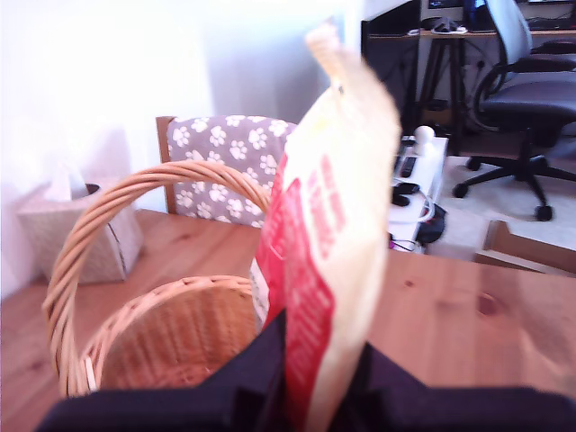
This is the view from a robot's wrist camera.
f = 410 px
Which object lies further away from the lens, pixel <513, 178> or pixel <19, 99>? Tell me briefly.

Depth comparison of pixel <513, 178> and pixel <19, 99>: the farther is pixel <513, 178>.

So how far away from us is pixel <417, 304> in this picture? Tell me briefly.

Looking through the camera, pixel <417, 304> is about 506 mm away.

Tell me the distance from the viewpoint to pixel <42, 377>. Tell me briefly.

From the viewpoint of this photo, pixel <42, 377> is 453 mm away.

